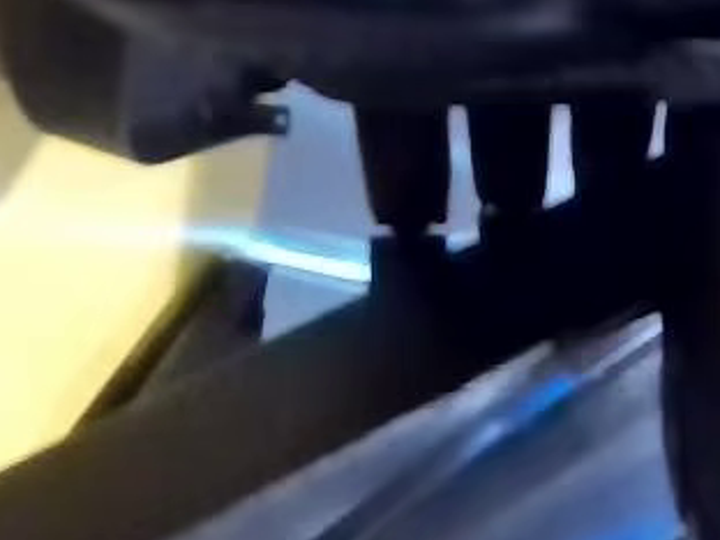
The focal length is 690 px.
What distance is point (555,70) from the camera at?
=> ~5.6 centimeters
how far behind point (596,393), depth-wise, is point (118,361)?
=> ~28.6 centimeters
How far into the scene is point (160,26), counting from the camera?
=> ~5.9 centimeters
